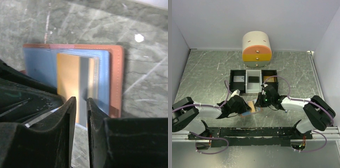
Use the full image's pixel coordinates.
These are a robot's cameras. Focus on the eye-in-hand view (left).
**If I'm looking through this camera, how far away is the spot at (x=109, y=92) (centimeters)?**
Somewhere near 13.8cm.

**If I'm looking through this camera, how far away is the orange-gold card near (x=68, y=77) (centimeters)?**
Somewhere near 16.3cm.

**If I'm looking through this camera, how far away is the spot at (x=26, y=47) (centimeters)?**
Somewhere near 20.7cm.

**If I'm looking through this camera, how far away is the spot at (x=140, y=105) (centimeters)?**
Somewhere near 13.2cm.

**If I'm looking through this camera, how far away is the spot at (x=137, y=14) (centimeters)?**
Somewhere near 11.3cm.

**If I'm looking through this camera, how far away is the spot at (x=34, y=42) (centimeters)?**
Somewhere near 20.3cm.

